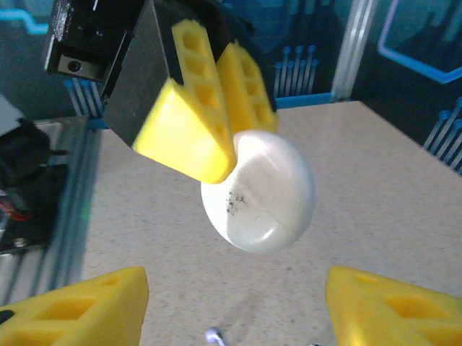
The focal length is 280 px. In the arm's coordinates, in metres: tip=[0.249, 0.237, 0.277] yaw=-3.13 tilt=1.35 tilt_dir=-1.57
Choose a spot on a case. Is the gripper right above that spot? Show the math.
Case: at (260, 191)
Spot straight below the gripper: below the image
Gap right in the image ≈ 0.008 m
Gap up in the image ≈ 0.026 m
Image right, in the arm's axes = (cos(yaw), sin(yaw)) = (cos(-3.13), sin(-3.13)) = (-1.000, -0.012)
Image up, in the arm's axes = (-sin(yaw), cos(yaw)) = (0.012, -1.000)
Move = gap right × image right + gap up × image up = 0.008 × (-1.000, -0.012) + 0.026 × (0.012, -1.000) = (-0.008, -0.026) m
New position = tip + move = (0.249, 0.237) + (-0.008, -0.026) = (0.241, 0.211) m
Distance to move = √((-0.008)² + (-0.026)²) = 0.027 m
Lined up (within 0.02 m)? 0.027 ≥ 0.02, so no
